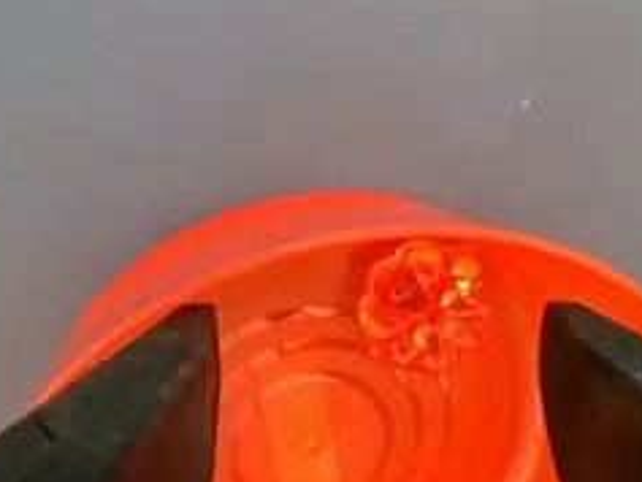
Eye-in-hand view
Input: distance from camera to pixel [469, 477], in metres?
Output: Maybe 0.172 metres.
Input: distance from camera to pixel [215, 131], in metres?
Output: Maybe 0.141 metres.
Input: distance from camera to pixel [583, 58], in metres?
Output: Maybe 0.150 metres.
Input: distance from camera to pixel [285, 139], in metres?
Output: Maybe 0.144 metres.
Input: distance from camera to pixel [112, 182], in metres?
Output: Maybe 0.140 metres.
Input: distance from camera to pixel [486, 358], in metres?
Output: Maybe 0.161 metres.
